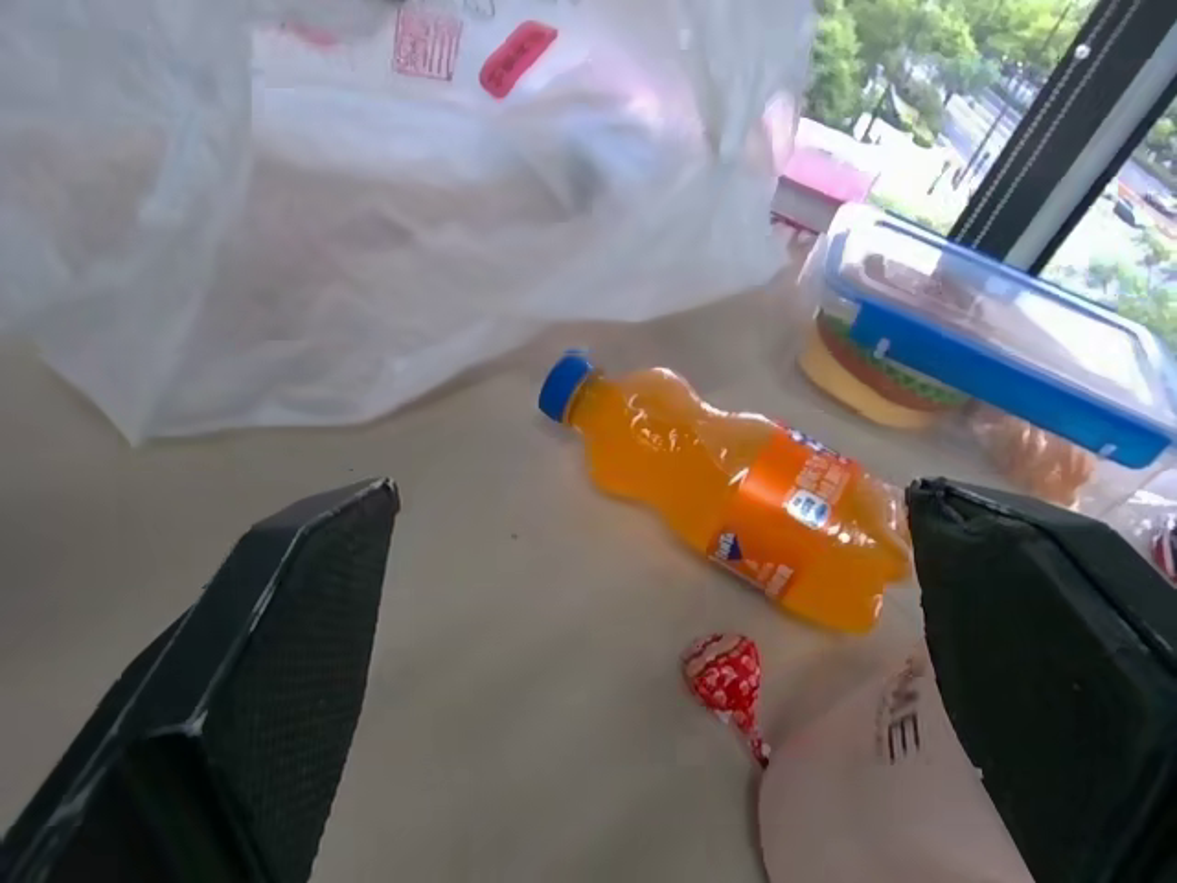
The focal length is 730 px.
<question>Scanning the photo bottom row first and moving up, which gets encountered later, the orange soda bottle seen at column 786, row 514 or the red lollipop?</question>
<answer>The orange soda bottle</answer>
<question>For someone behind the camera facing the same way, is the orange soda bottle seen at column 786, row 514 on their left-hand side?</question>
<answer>No</answer>
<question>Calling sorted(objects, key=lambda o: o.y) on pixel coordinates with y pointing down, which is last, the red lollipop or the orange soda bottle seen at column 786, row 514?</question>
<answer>The red lollipop</answer>
